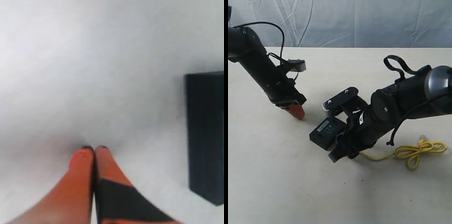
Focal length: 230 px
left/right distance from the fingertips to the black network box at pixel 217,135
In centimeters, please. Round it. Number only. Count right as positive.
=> 7
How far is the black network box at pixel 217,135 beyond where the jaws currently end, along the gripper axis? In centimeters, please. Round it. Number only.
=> 2
